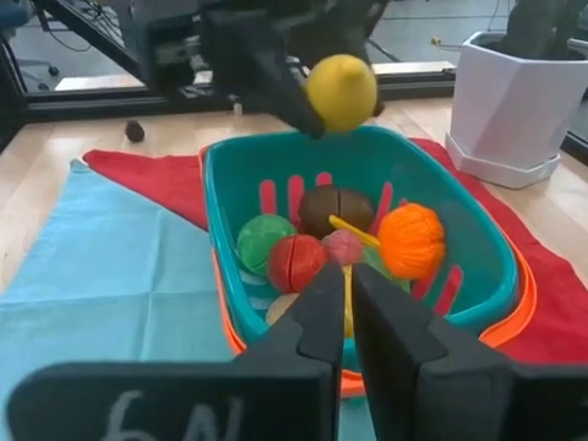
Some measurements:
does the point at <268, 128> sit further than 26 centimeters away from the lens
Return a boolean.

True

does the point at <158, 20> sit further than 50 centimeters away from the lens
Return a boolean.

False

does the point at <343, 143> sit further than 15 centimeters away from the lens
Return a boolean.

True

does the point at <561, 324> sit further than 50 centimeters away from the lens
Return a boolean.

False

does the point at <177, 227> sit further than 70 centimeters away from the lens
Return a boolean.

False

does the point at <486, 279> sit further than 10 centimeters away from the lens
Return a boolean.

True

